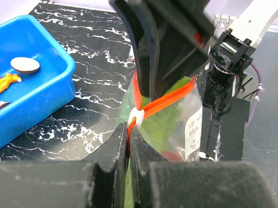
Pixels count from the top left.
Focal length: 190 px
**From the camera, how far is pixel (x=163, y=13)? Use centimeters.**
15.1 centimeters

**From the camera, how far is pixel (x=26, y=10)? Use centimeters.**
75.5 centimeters

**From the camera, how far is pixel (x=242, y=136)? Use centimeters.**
44.9 centimeters

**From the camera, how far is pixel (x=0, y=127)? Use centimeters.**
39.2 centimeters

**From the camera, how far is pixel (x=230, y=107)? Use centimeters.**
48.6 centimeters

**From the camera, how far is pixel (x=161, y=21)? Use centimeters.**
15.7 centimeters

